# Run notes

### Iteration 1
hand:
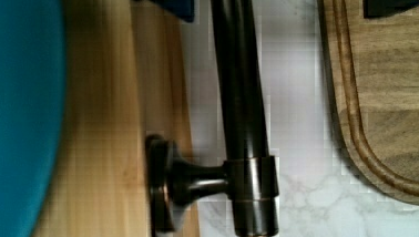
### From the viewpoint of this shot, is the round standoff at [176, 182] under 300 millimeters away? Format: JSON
{"estimate": true}

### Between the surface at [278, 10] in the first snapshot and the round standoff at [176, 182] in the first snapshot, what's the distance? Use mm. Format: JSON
{"estimate_mm": 163}

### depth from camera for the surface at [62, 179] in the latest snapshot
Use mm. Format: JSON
{"estimate_mm": 127}


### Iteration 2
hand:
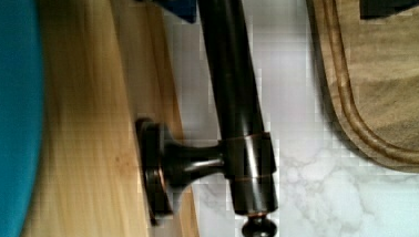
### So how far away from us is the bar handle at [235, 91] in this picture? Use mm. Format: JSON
{"estimate_mm": 154}

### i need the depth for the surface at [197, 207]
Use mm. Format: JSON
{"estimate_mm": 246}

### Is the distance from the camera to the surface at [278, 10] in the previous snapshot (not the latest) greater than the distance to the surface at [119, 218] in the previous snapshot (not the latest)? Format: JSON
{"estimate": true}

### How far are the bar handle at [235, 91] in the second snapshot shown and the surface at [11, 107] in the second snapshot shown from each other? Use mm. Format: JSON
{"estimate_mm": 88}

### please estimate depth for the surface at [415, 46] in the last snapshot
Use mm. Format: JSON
{"estimate_mm": 224}

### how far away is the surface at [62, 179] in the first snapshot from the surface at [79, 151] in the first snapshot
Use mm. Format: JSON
{"estimate_mm": 12}

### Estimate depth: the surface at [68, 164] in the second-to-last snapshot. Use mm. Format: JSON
{"estimate_mm": 127}

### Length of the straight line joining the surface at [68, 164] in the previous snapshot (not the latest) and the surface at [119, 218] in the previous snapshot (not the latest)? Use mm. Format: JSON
{"estimate_mm": 28}

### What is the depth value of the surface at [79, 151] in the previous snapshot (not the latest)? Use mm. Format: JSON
{"estimate_mm": 127}

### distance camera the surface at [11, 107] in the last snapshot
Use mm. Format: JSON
{"estimate_mm": 104}

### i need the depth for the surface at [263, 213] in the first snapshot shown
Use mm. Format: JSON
{"estimate_mm": 158}

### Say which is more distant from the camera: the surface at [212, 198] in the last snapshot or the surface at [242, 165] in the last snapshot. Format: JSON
{"estimate": "surface at [212, 198] in the last snapshot"}

